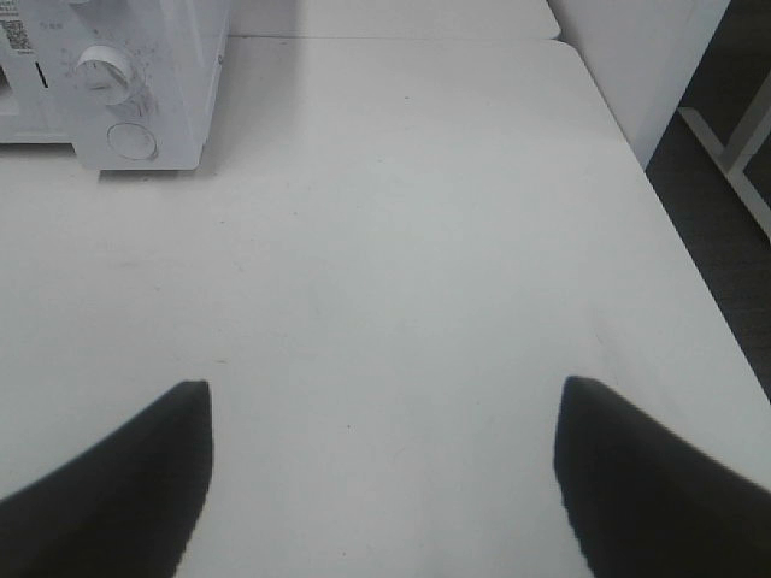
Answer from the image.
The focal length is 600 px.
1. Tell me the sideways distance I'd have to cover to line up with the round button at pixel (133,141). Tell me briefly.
19.0 cm to the left.
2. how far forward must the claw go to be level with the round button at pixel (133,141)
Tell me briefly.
38.2 cm ahead.
